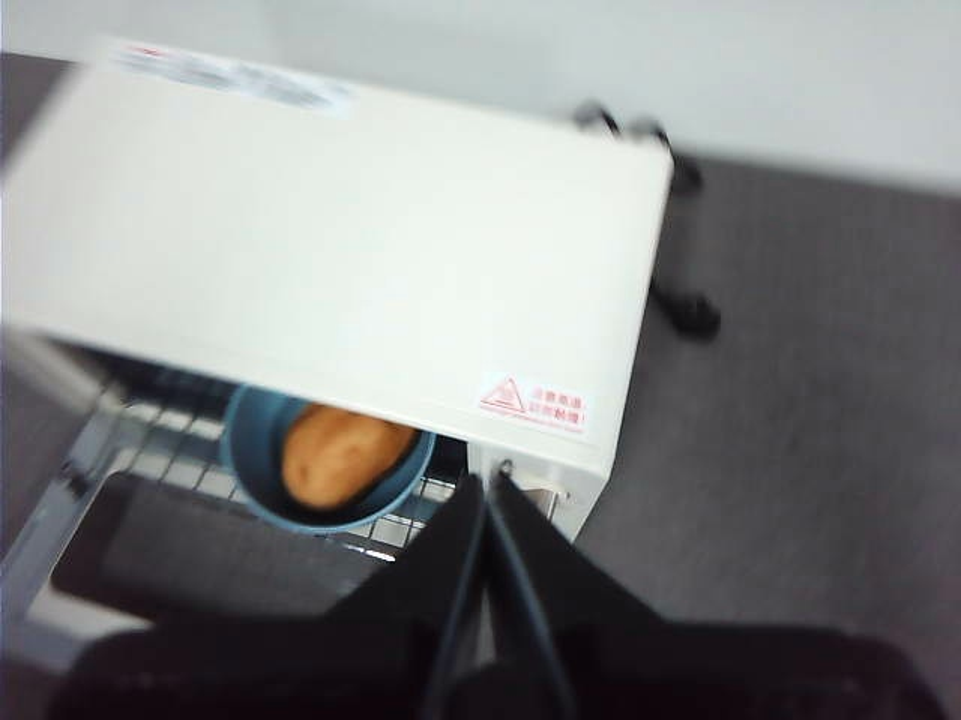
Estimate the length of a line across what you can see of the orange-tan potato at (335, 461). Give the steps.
Real size ≈ 6.1 cm
Edge pixels: (283, 448), (385, 474)
Size in the image = √((385 - 283)² + (474 - 448)²) = 105 px
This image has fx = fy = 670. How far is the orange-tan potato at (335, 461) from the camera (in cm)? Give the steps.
Distance = focal length × real size / size in the image = 670 × 6.1 / 105 = 38.9 cm
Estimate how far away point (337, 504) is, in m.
0.388
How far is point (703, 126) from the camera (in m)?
0.636
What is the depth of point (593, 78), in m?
0.604
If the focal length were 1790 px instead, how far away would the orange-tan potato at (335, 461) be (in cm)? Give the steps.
Distance = focal length × real size / size in the image = 1790 × 6.1 / 105 = 104.0 cm
